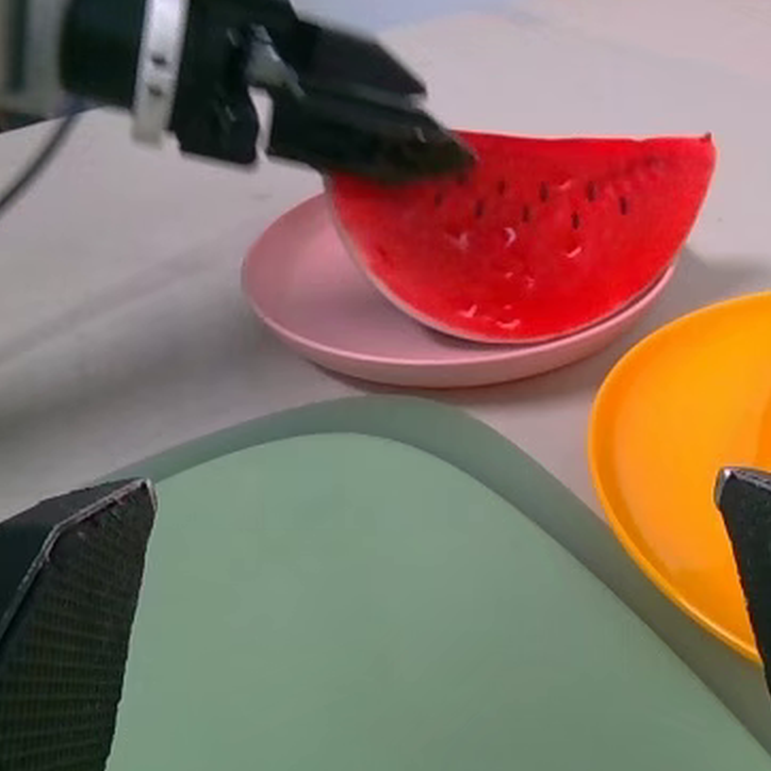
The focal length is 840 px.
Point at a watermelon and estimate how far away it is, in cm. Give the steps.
Pixel: (533, 245)
Opposite edges: (340, 234), (683, 241)
Size in pixels = sqrt((683 - 340)^2 + (241 - 234)^2) = 343 px
Actual size ≈ 13.2 cm
Depth = focal length * actual size / size in pixels = 840 * 13.2 / 343 = 32.3 cm
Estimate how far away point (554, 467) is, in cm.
28.3
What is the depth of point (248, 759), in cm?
21.9
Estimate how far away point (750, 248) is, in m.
0.38
